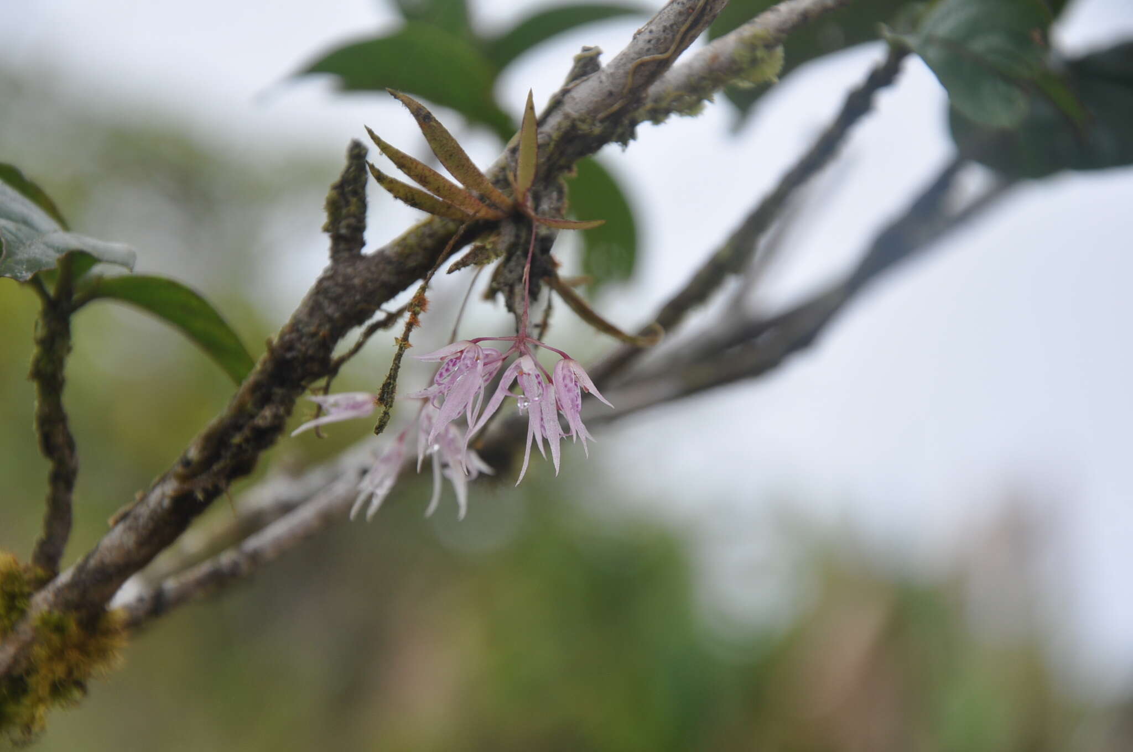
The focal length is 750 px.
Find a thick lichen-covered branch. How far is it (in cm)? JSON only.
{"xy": [760, 215], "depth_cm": 15.1}
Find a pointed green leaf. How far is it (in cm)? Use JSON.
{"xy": [421, 72], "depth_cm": 17.5}
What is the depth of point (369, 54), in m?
0.166
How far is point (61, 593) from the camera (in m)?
0.115
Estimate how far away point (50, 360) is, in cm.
11.4
